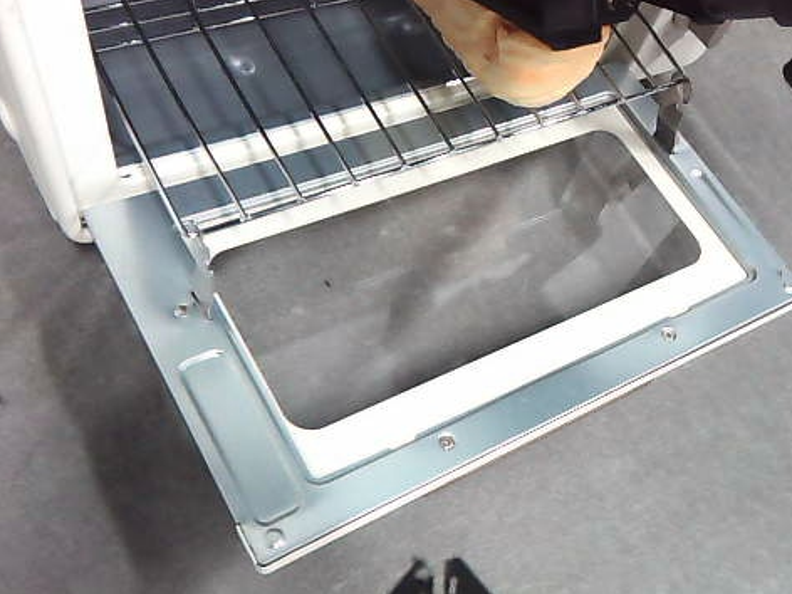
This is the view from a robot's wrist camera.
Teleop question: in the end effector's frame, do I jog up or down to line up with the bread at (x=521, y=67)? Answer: Up.
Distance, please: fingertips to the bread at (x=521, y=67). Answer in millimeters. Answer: About 252mm.
